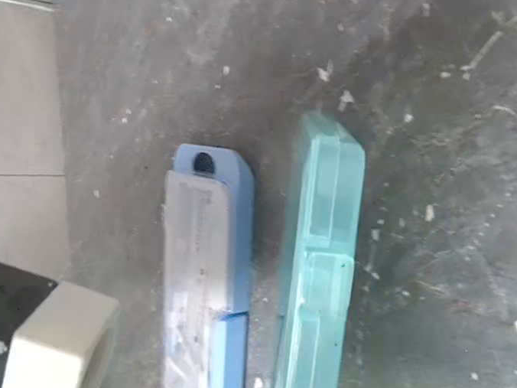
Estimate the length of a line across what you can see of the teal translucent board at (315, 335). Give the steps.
Real size ≈ 2.0 cm
Edge pixels: (280, 332), (343, 339)
Size in pixels = √((343 - 280)² + (339 - 332)²) = 63 px
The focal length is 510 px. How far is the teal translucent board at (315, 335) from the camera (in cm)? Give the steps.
Distance = focal length · real size / size in pixels = 510 · 2.0 / 63 = 16.2 cm
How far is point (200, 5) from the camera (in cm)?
41.9
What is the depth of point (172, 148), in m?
0.47
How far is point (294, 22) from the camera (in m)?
0.32
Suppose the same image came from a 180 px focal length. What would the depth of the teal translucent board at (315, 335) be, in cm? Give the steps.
Distance = focal length · real size / size in pixels = 180 · 2.0 / 63 = 5.7 cm
